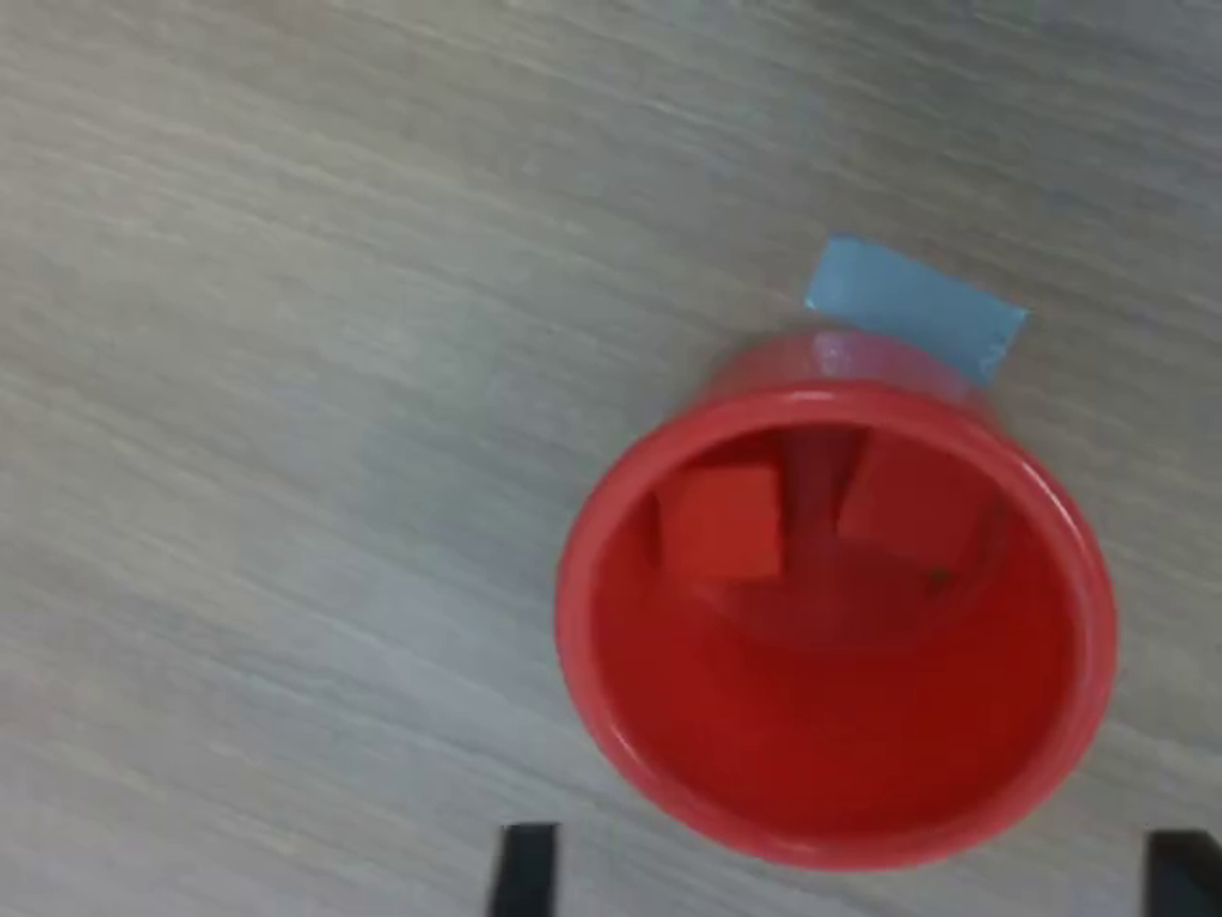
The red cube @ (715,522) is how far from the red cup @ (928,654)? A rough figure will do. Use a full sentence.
The segment joining the red cup @ (928,654) and the red cube @ (715,522) has a length of 56 millimetres.
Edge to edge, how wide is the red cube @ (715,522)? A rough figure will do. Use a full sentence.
To grasp the red cube @ (715,522), the gripper must open about 26 millimetres.
